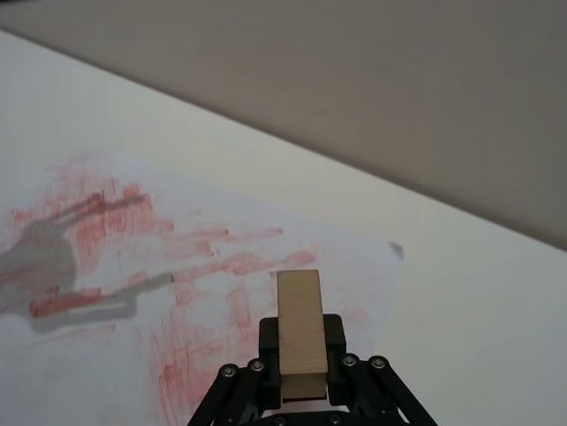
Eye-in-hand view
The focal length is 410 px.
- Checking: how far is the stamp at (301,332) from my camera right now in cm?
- 16.4 cm
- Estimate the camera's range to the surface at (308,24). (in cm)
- 30.5 cm
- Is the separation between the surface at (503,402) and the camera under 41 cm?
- Yes
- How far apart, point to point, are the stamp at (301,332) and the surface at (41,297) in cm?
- 18.2 cm
